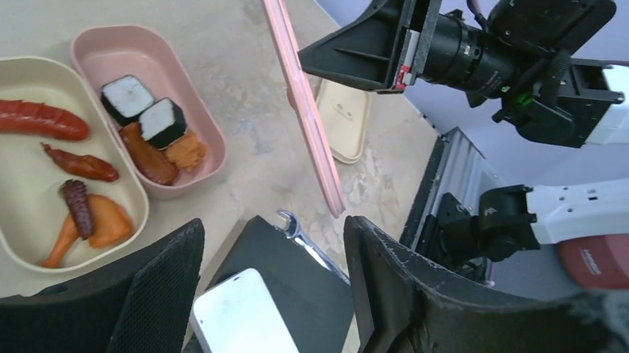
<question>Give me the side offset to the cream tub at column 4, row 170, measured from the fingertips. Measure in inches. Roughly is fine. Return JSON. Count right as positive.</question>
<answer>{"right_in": -9}</answer>
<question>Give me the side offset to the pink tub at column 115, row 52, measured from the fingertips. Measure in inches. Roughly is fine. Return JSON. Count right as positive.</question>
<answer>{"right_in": -8}</answer>
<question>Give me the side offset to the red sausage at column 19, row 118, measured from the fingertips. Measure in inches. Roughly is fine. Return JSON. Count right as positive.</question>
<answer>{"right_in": -9}</answer>
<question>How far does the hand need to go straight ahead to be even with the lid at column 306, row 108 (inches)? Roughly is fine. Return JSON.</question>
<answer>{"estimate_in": 3}</answer>
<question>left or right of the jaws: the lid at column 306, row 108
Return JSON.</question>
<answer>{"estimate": "right"}</answer>
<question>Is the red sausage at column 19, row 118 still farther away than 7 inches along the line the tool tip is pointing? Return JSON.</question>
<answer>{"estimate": false}</answer>
